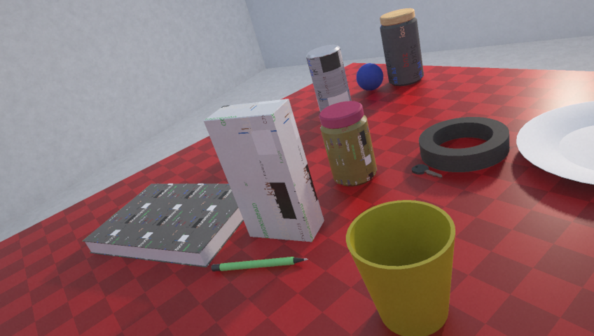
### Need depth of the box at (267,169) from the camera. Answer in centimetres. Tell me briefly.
Approximately 44 cm.

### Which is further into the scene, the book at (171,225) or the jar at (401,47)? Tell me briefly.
The jar is farther.

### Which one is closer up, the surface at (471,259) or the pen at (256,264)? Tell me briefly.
The surface at (471,259) is closest.

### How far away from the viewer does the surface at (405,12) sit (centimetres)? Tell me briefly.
77 cm or so.

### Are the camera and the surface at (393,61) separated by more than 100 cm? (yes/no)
no

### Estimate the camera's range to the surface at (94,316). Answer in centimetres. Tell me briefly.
I'd say 46 cm.

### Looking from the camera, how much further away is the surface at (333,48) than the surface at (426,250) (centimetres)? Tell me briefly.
It's 40 cm farther away.

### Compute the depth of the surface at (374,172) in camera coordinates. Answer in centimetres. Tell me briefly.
It's 55 cm away.

